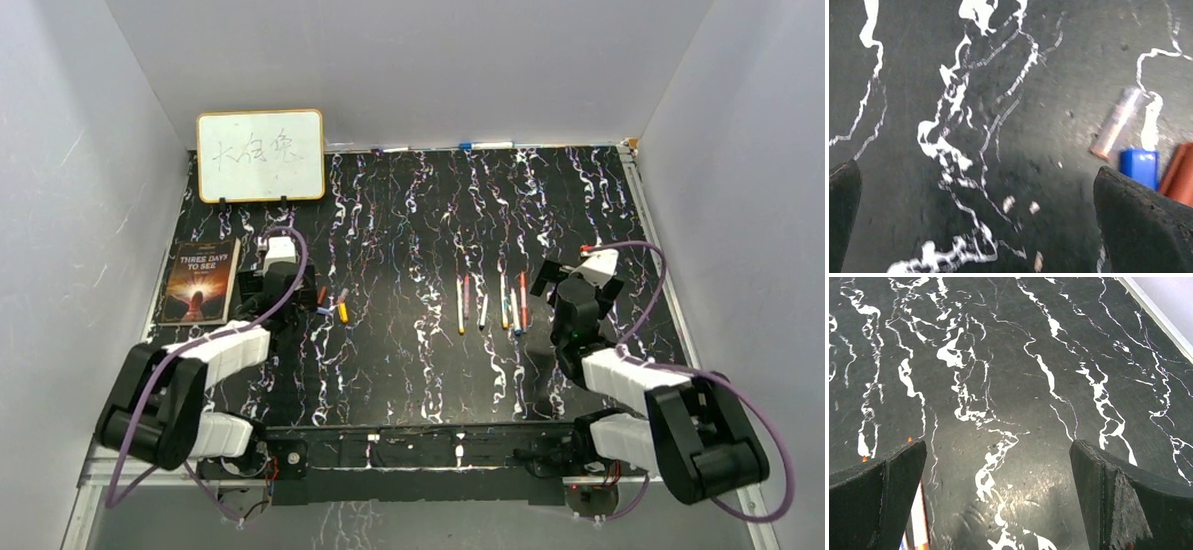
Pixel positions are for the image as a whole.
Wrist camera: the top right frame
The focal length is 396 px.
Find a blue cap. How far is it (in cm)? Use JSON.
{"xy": [1139, 167], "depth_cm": 16.1}
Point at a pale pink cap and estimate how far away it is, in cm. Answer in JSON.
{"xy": [1117, 122], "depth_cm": 16.8}
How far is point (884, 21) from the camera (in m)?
0.200
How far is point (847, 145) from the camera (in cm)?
19.6
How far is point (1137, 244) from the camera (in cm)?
10.7
